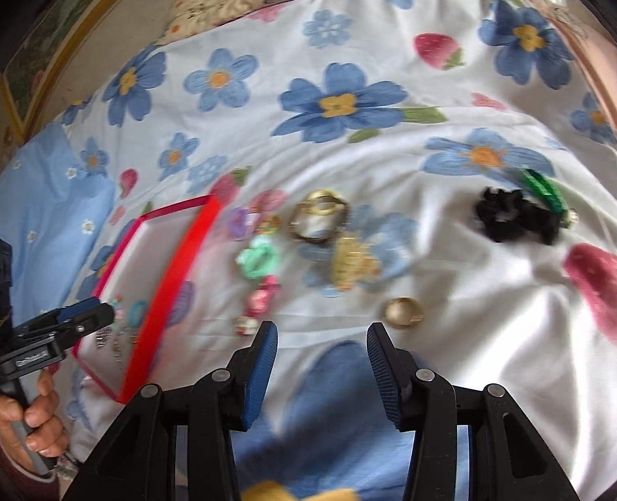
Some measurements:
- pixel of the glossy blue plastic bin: not in the image
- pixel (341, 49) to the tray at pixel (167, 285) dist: 551 millimetres
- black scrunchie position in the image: (514, 220)
